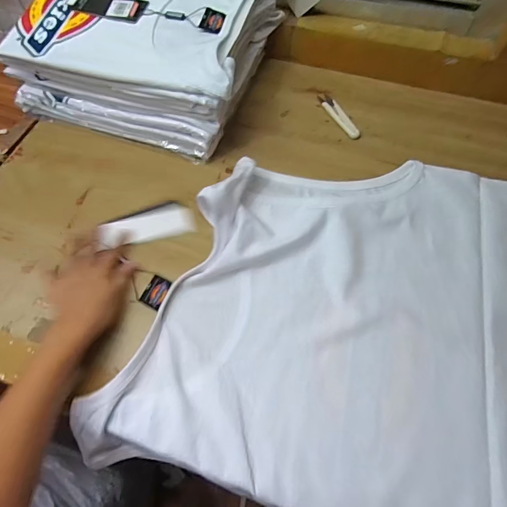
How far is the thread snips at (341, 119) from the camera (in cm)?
58.8
